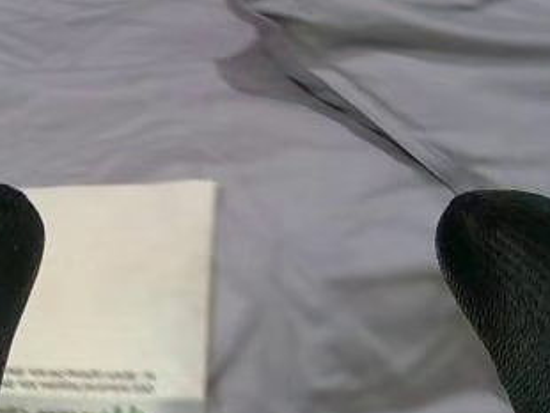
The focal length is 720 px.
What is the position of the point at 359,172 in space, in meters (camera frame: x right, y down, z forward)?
(0.053, -0.022, 0.469)

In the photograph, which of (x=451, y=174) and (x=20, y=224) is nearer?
(x=20, y=224)

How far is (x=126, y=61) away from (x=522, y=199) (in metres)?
0.500

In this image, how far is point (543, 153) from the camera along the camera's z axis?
459 mm

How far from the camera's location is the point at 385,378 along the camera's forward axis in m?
0.424

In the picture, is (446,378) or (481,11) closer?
(446,378)

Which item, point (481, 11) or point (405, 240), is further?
point (481, 11)

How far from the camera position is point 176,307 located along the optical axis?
0.405 meters

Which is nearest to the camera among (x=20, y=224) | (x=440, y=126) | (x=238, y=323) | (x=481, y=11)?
(x=20, y=224)

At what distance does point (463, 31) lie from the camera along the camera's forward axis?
486 millimetres

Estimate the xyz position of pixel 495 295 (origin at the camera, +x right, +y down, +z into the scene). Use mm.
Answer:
(27, 11, 94)

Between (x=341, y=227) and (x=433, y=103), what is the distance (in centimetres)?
10.8

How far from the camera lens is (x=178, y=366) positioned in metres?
0.384

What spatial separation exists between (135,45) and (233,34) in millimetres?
82

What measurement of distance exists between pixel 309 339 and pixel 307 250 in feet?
0.174

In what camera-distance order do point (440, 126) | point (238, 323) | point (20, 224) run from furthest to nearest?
point (440, 126), point (238, 323), point (20, 224)

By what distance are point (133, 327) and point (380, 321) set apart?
14.0 cm

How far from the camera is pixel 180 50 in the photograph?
0.572 m

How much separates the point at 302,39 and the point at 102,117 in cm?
15.6

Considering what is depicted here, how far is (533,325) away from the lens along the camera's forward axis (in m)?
0.086

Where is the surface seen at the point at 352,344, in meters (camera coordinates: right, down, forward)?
(0.042, 0.077, 0.414)

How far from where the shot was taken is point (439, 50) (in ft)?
1.608

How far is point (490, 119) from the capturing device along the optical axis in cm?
46.8
